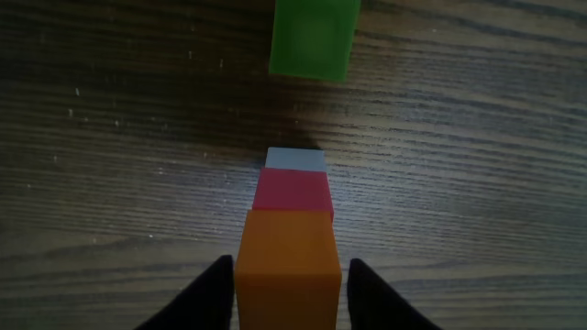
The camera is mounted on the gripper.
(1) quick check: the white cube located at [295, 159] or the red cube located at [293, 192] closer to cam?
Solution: red cube
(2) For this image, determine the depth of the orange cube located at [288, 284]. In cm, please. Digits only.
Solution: 7.5
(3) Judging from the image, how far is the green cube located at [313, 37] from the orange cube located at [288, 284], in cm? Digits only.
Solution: 7.4
